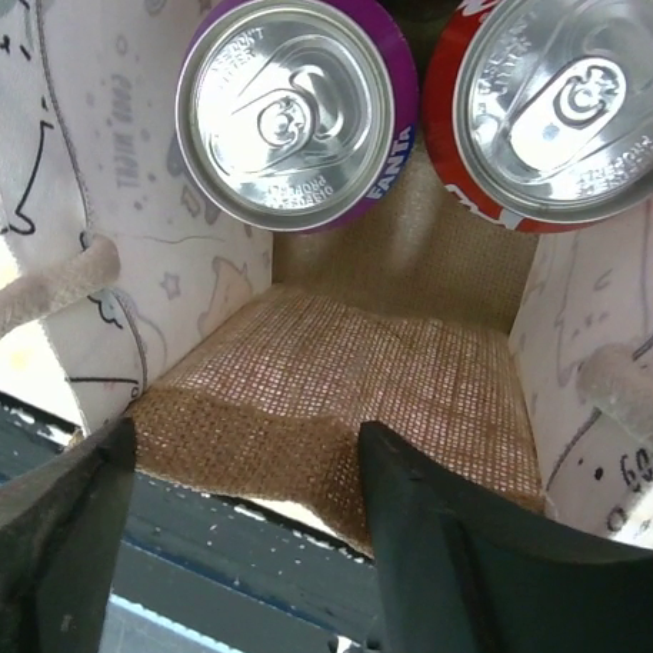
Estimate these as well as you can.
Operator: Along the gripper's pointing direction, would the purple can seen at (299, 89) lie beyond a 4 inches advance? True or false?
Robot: False.
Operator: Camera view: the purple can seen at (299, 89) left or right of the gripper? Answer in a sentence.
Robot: That's right.
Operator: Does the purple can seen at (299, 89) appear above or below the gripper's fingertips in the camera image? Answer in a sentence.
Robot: The purple can seen at (299, 89) appears above the gripper's fingertips in the camera image.
